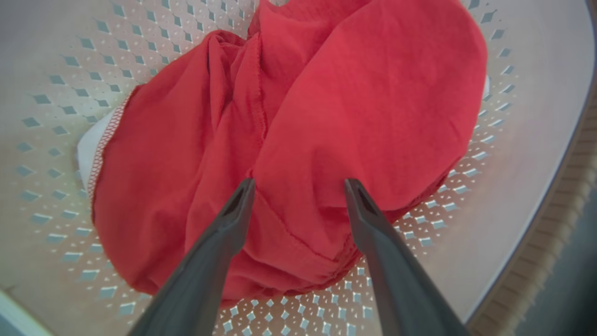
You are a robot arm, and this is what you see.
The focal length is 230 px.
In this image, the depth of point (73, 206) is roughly 12.4 centimetres.
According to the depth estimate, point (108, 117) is 14.9 centimetres from the camera.
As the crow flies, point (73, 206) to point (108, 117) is 6.3 centimetres.
